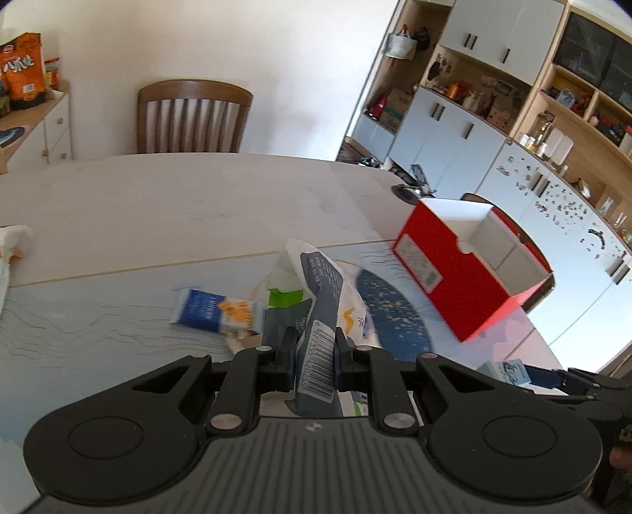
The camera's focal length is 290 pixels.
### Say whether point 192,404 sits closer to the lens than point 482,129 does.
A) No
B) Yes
B

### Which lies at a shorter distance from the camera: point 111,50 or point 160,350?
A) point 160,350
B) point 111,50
A

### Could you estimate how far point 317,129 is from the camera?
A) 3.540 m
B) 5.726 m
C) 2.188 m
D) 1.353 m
D

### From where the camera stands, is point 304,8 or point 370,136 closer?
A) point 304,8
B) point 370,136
A

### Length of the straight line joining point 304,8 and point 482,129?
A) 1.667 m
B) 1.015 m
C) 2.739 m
A

